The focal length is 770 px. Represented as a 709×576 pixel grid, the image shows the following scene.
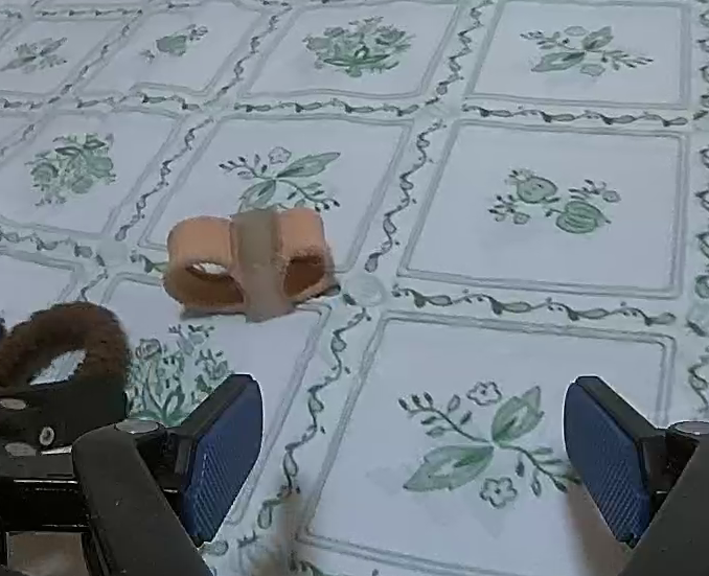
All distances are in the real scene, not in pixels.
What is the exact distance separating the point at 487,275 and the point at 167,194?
0.422ft

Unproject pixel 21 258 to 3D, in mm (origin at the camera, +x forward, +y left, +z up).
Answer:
(284, 129, 9)

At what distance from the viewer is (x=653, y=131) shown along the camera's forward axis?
248mm

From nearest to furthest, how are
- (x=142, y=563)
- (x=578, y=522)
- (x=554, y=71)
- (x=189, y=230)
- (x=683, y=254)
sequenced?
(x=142, y=563) → (x=578, y=522) → (x=683, y=254) → (x=189, y=230) → (x=554, y=71)

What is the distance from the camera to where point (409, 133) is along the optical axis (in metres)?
0.276

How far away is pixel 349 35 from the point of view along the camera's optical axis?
1.086ft

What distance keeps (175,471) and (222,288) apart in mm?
140

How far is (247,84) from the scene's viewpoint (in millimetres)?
324

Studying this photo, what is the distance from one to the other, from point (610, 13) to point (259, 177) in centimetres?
15.9

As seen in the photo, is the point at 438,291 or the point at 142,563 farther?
the point at 438,291

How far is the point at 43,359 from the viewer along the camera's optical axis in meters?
0.234

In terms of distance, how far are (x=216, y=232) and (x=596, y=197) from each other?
0.384ft

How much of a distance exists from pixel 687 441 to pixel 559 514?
0.290 feet

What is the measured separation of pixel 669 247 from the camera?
21.5cm

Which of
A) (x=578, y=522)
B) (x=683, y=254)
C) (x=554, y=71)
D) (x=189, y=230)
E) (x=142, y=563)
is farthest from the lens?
(x=554, y=71)

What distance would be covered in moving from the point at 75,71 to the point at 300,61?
13.1cm

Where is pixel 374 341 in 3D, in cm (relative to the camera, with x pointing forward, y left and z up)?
(22.1, -0.6, -1.5)

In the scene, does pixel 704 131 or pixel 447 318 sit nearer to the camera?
pixel 447 318

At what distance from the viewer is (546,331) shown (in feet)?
0.681

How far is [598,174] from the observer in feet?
0.790

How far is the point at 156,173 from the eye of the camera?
0.298 metres

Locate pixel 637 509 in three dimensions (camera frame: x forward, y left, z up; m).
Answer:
(0.097, -0.037, -0.030)
